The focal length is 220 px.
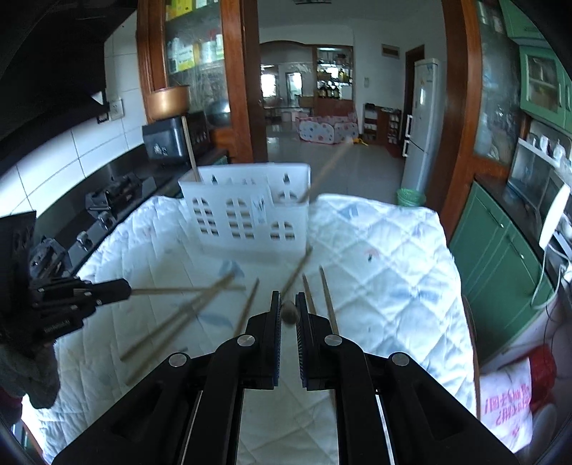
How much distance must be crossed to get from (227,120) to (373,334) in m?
1.166

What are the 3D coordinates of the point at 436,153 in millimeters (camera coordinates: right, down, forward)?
(1269, -751, 1411)

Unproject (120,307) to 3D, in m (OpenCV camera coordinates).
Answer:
(-0.285, 0.111, 0.291)

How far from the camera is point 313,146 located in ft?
11.565

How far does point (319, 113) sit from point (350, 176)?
2.516 meters

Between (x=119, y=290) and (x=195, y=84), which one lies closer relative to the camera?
(x=119, y=290)

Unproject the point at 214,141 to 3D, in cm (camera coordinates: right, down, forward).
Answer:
(-38.0, -55.0, 105.8)

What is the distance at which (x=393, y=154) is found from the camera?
3.274 meters

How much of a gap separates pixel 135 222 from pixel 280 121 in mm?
4905

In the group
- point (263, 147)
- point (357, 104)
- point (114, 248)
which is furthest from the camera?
point (357, 104)

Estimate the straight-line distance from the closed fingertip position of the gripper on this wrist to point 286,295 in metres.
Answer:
0.185

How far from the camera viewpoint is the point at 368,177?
2.481 metres

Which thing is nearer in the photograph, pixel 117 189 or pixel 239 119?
pixel 117 189

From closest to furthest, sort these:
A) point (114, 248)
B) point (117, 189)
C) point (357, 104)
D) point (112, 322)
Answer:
point (112, 322)
point (114, 248)
point (117, 189)
point (357, 104)

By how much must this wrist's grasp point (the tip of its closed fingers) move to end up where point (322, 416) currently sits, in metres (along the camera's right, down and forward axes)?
(0.039, 0.148, 0.049)

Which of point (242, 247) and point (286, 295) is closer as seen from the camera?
point (286, 295)

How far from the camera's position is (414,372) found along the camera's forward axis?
51mm

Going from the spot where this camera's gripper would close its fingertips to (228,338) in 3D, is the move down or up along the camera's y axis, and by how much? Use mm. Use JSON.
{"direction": "down", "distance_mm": 86}

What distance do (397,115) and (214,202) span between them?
14.146 ft

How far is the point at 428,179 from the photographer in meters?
1.578

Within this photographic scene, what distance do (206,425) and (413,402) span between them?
0.054 meters

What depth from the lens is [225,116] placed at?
3.280 feet

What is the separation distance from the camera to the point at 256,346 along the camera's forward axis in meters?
0.072

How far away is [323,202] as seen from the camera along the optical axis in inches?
18.43

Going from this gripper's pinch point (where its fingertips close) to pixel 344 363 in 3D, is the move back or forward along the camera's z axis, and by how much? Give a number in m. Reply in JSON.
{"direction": "back", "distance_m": 0.068}

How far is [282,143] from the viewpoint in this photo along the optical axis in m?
3.722

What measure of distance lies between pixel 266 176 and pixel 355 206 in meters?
0.218
